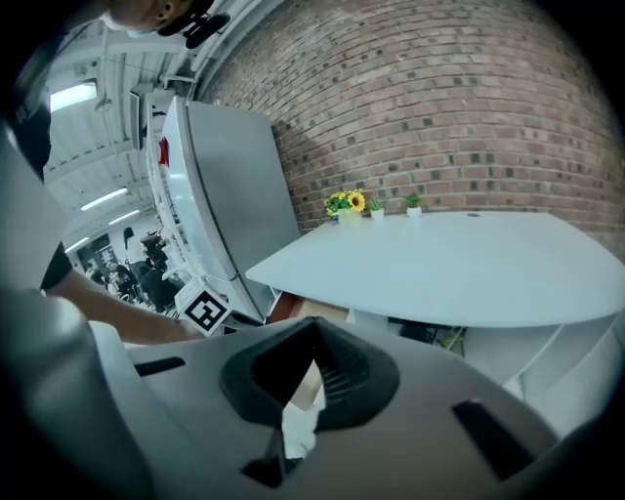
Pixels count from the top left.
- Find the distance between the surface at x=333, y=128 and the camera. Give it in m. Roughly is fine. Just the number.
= 0.62
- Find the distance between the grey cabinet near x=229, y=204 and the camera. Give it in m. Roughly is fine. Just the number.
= 0.57
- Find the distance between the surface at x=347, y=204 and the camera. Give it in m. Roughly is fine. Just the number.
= 0.63
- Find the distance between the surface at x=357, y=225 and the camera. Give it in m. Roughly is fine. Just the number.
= 0.65
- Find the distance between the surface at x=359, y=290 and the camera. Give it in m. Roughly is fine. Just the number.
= 0.26
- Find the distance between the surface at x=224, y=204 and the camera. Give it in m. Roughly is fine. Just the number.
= 0.55
